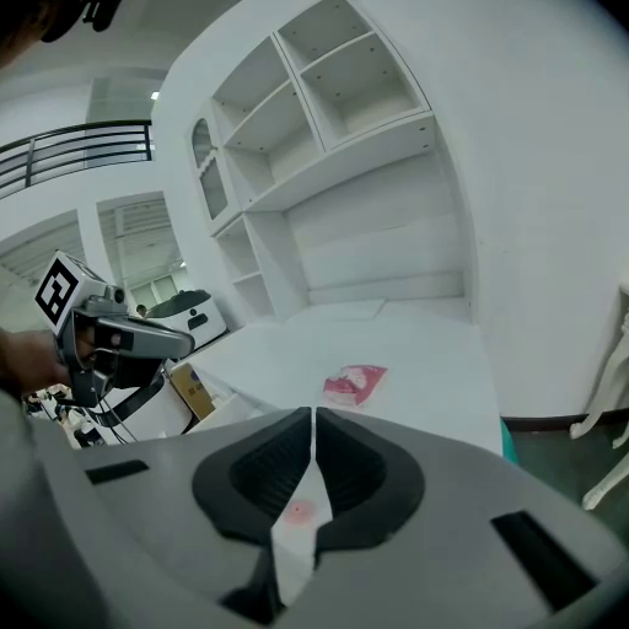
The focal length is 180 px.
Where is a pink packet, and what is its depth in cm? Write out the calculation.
Position in the image: (354, 383)
Edges: (325, 381), (375, 388)
Size in the image = √((375 − 325)² + (388 − 381)²) = 50 px
Real size ≈ 8.9 cm
Depth = focal length × real size ÷ size in the image = 180 × 8.9 ÷ 50 = 32.0 cm
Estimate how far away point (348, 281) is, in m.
0.815
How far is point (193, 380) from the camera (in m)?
0.968
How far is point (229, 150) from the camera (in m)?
0.593
